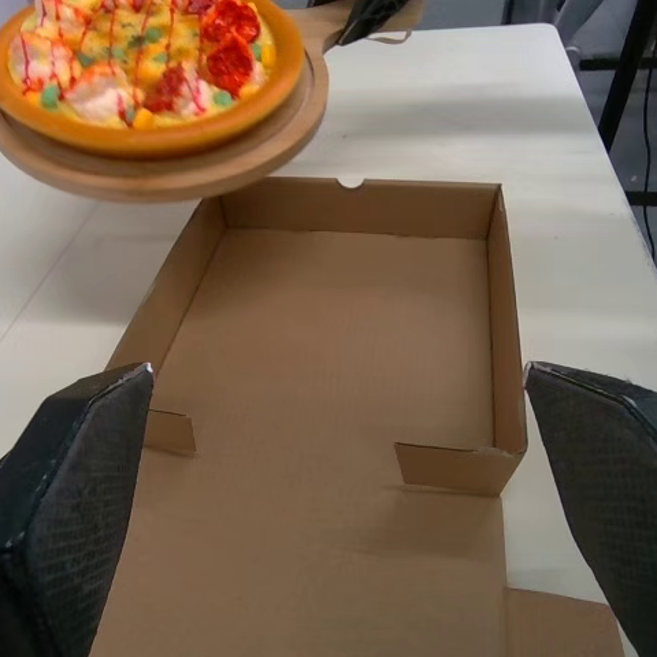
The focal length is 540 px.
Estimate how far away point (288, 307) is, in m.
0.338
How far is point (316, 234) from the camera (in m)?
0.379
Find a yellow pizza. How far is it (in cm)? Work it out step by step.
Pixel: (125, 65)
Opposite edges: (8, 65), (274, 65)
Span in the image = 274 − 8 = 266 px
Real span ≈ 13.8 cm
Distance = focal length × real span ÷ span in the image = 540 × 13.8 ÷ 266 = 28.0 cm
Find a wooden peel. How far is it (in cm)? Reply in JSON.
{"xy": [223, 170], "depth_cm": 25.7}
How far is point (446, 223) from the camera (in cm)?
35.1
